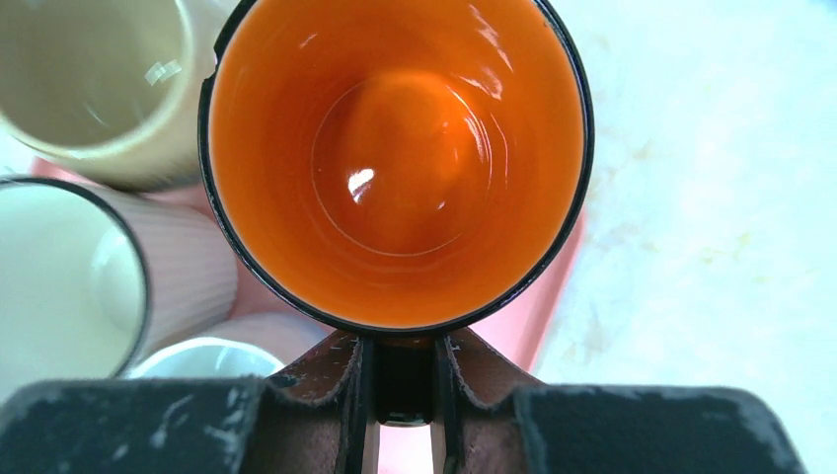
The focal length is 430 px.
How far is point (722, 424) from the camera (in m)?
0.033
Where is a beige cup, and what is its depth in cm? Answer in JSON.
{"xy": [109, 61], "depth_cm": 21.2}
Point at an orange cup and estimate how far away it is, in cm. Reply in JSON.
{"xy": [396, 127], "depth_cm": 14.9}
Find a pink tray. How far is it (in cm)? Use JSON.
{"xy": [512, 330], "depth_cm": 25.6}
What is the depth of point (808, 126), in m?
0.266
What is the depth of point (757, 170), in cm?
26.5
